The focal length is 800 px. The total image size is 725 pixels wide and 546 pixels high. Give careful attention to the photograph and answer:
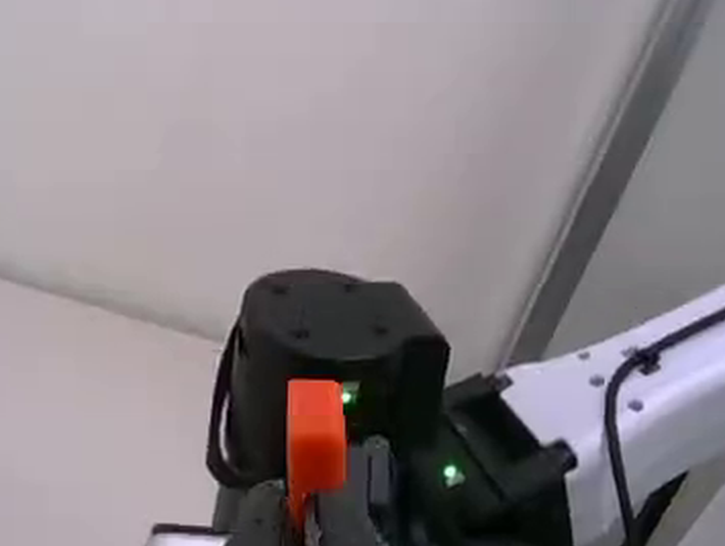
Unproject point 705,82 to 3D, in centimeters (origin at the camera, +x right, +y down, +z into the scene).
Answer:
(37.0, -20.7, 88.4)

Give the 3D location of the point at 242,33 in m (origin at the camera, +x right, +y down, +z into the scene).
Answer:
(-0.135, -0.267, 0.869)

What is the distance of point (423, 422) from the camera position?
0.30 metres

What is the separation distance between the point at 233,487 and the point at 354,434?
5.4 centimetres

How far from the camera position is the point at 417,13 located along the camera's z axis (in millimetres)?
871

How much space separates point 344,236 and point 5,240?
0.42 m

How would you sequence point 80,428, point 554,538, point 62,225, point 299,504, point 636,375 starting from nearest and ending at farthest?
1. point 299,504
2. point 554,538
3. point 636,375
4. point 80,428
5. point 62,225

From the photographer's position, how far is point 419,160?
94.0 cm

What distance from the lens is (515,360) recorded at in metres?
1.01

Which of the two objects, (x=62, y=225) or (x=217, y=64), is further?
(x=62, y=225)

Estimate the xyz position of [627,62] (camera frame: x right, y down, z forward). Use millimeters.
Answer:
(296, -237, 906)

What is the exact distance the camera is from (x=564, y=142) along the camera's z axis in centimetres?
94.1

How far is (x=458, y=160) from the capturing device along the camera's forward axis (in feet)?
3.09

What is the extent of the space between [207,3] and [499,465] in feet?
2.24

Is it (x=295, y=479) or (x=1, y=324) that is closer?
(x=295, y=479)

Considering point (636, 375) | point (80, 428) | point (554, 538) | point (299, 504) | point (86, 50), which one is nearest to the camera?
point (299, 504)

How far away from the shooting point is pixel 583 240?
954 mm

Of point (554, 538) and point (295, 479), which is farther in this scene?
point (554, 538)

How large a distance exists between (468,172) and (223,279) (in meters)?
0.33

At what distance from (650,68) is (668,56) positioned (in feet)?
0.07

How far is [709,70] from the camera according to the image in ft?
2.88

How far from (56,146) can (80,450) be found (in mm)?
367

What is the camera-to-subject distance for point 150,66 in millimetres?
878
